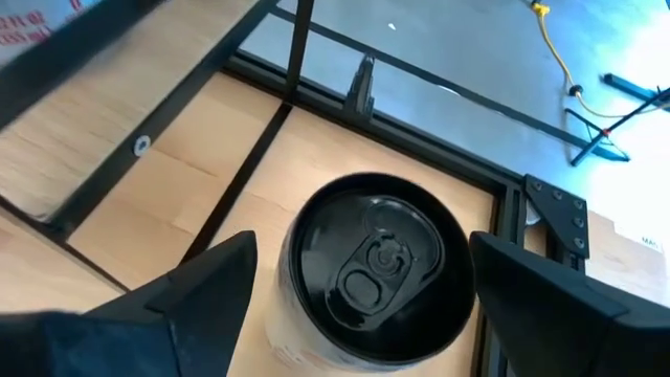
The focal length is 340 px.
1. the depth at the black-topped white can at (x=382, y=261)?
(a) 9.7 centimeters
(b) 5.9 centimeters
(a)
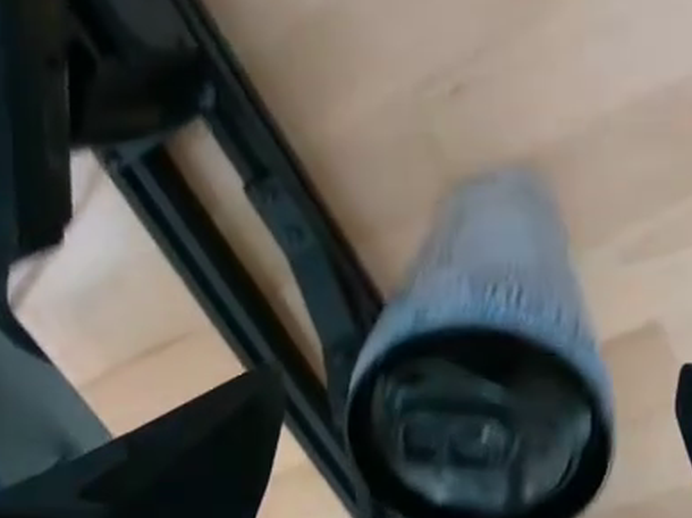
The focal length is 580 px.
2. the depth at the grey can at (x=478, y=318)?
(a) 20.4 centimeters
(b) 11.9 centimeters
(b)
